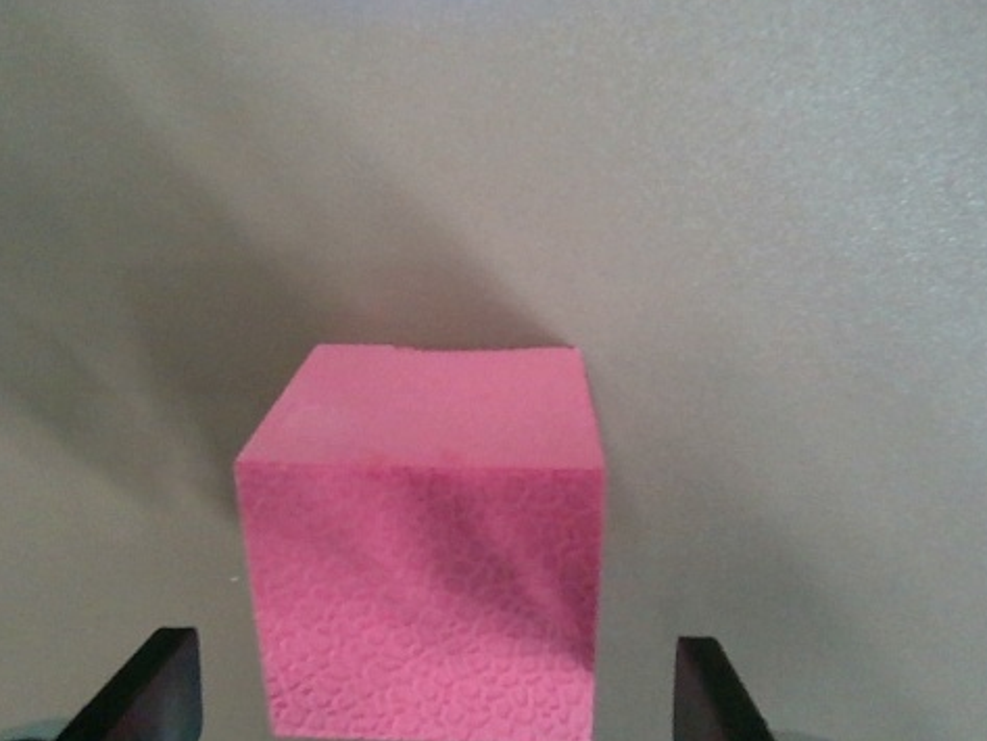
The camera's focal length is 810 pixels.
As viewed from the wrist camera, by how much is the bright pink block above or below the gripper's line? Round it.
Answer: up 5 cm
For this image, determine the depth of the bright pink block. Round it.
Answer: about 13 cm
